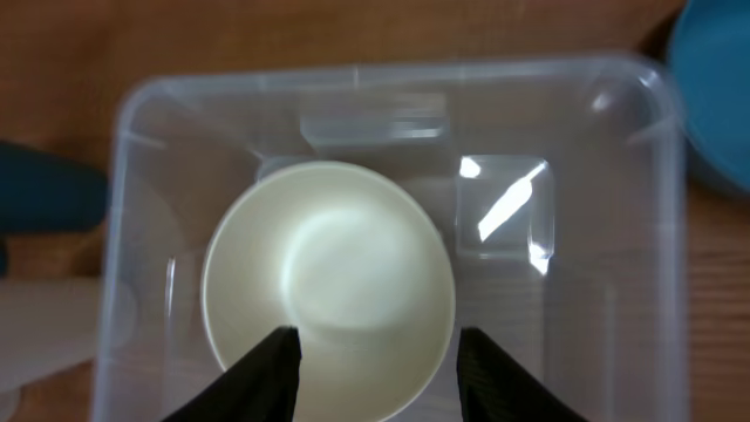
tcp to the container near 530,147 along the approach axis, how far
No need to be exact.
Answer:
About 193 millimeters
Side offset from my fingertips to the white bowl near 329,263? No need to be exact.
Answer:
Left by 33 millimeters
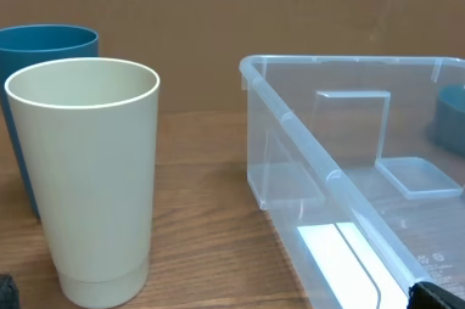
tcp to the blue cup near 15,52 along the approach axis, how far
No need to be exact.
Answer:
About 219 millimeters
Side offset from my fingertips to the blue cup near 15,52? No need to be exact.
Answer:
Left by 146 millimeters
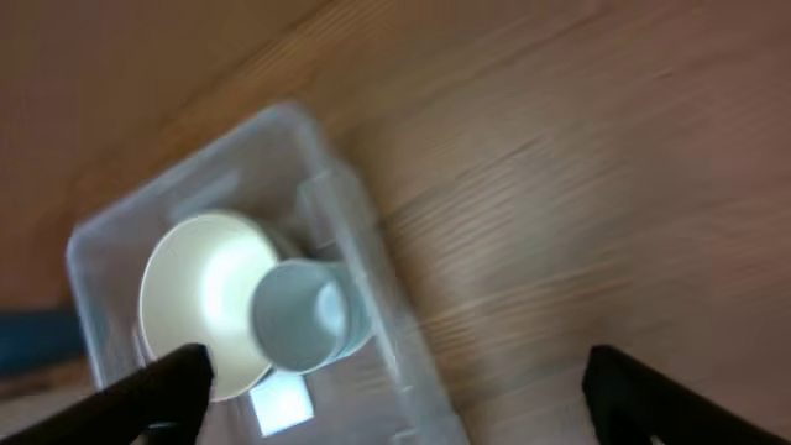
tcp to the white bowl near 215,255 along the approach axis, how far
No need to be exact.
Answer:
About 304 millimeters
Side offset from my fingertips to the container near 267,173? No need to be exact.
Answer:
Left by 126 millimeters
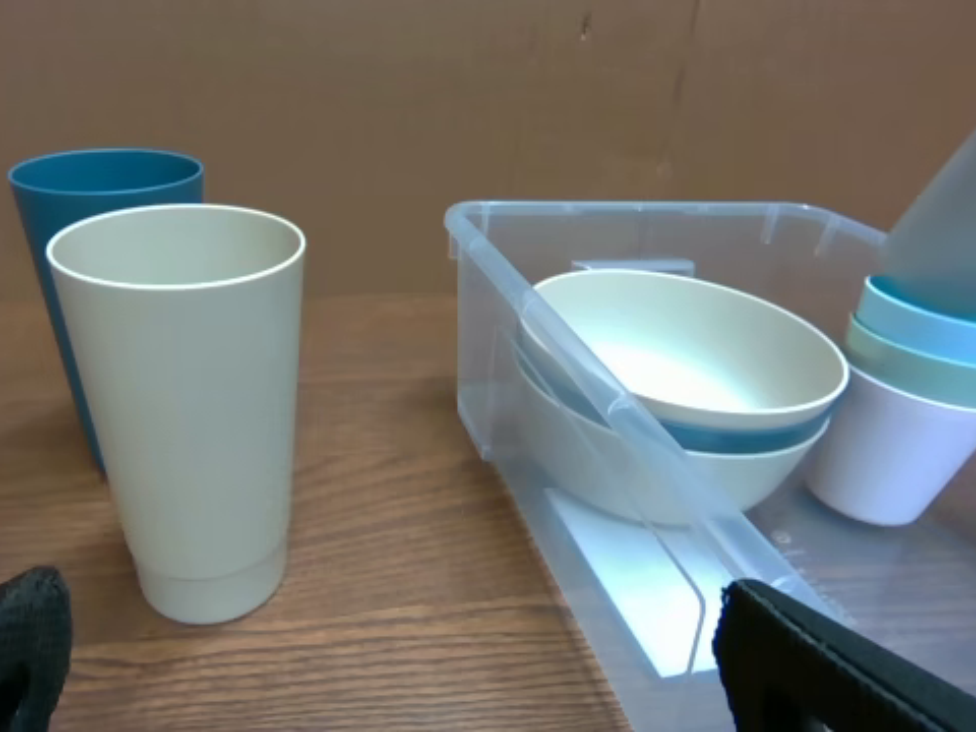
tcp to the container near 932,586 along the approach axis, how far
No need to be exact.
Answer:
About 180 millimeters
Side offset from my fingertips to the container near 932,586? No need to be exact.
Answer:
Right by 272 millimeters
